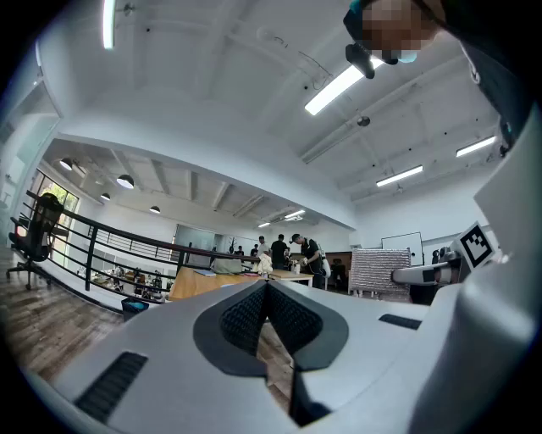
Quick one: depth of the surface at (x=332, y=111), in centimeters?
about 186.4cm

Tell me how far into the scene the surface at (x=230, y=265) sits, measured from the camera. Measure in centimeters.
about 143.0cm

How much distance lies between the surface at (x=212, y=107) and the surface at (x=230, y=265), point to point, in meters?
about 2.921m

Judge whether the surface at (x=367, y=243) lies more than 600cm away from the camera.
no

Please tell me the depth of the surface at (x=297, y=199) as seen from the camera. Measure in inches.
about 103.5in

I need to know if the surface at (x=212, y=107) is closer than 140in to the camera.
yes

